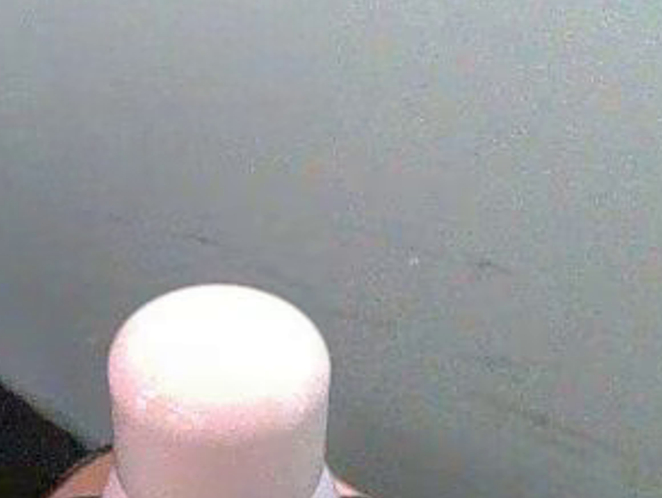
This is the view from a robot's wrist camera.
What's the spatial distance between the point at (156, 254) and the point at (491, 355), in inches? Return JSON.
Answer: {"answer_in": 9.0}
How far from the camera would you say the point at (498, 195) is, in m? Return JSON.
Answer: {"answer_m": 0.405}
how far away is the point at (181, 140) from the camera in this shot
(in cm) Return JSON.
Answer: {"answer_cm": 52.4}
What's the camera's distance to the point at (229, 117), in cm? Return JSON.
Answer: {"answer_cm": 49.7}
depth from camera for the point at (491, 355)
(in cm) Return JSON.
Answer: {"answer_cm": 42.0}
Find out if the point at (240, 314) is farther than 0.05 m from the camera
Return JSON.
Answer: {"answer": true}
